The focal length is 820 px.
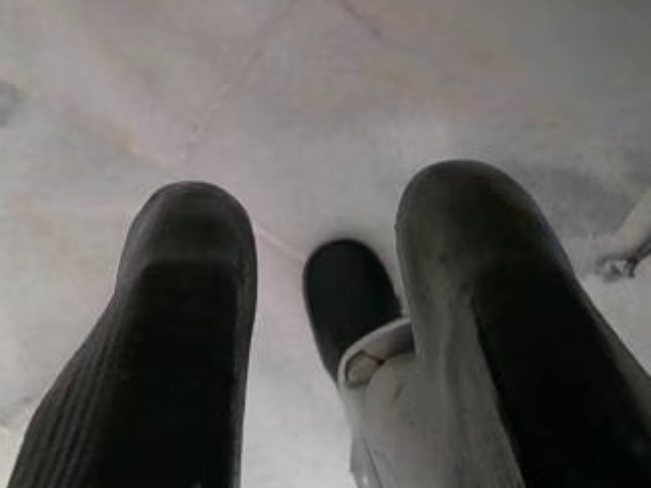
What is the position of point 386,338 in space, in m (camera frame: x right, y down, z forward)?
(0.032, 0.049, 0.441)

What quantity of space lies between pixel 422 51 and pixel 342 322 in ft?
0.738

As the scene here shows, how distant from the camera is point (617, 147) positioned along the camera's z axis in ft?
2.168

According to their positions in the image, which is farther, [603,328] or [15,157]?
[15,157]

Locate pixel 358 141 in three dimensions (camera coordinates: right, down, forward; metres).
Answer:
(0.026, -0.082, 0.651)

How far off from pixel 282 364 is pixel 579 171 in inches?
11.16

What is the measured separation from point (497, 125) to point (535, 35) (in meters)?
0.080

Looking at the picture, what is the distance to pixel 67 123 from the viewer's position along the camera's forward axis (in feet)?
2.110

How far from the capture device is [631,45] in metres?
0.656

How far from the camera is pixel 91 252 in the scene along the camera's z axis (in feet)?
2.142

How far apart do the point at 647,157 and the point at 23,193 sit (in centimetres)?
50.3

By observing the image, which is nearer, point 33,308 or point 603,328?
point 603,328

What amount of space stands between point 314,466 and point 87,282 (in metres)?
0.237

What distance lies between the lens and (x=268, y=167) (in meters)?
0.651

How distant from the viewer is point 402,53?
25.53 inches

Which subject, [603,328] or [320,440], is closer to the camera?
[603,328]

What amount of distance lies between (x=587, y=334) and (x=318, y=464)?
0.623 metres

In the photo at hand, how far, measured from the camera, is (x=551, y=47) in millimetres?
652

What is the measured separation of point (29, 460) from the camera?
0.082 meters

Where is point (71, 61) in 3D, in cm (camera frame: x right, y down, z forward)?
(-20.6, -14.8, 63.9)

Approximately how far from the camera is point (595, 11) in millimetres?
659
